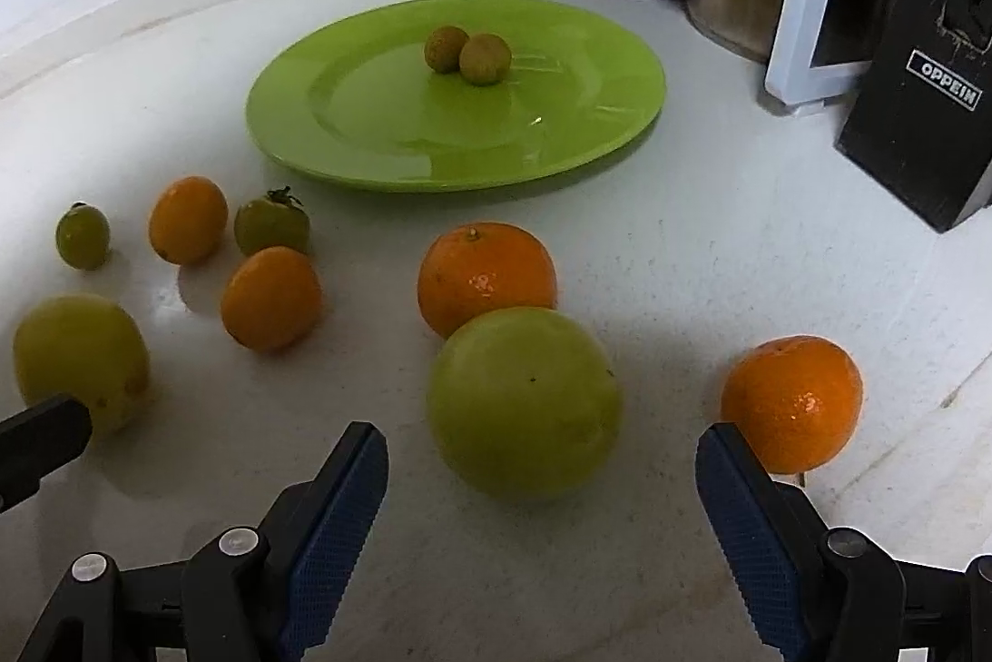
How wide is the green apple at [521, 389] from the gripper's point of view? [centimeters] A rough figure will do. Measured across, the green apple at [521, 389] comes to 4 centimeters.
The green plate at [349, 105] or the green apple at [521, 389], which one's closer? When the green apple at [521, 389] and the green plate at [349, 105] are compared by distance to the camera, the closer is the green apple.
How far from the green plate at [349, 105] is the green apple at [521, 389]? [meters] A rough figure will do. The segment joining the green apple at [521, 389] and the green plate at [349, 105] has a length of 0.21 meters.
